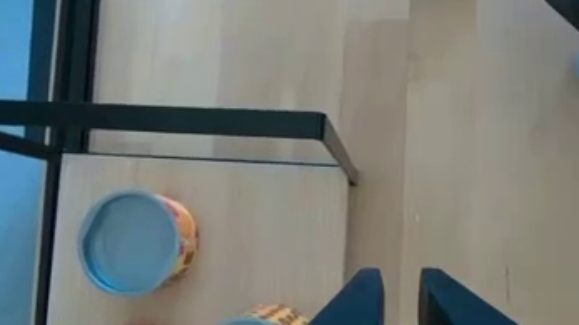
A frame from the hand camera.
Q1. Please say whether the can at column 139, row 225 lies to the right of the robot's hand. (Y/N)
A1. N

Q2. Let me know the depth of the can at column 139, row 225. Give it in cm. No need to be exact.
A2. About 32 cm

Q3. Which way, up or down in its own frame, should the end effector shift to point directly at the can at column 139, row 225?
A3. Down

